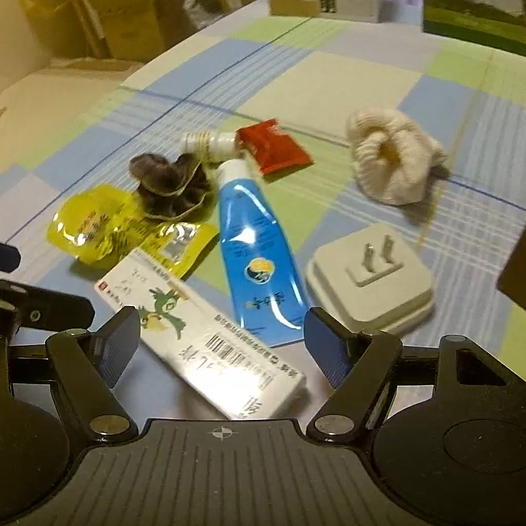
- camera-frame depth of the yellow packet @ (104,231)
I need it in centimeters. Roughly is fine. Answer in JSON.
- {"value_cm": 26}
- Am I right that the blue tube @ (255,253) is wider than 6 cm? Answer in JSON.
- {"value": false}
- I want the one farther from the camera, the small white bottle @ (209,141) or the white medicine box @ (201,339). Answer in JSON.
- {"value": "small white bottle"}
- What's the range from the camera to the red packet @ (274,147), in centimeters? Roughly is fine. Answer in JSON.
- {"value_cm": 31}
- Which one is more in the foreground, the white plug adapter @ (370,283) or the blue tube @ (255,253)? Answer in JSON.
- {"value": "white plug adapter"}
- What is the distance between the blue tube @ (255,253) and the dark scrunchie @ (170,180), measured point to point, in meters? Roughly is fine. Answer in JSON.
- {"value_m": 0.08}
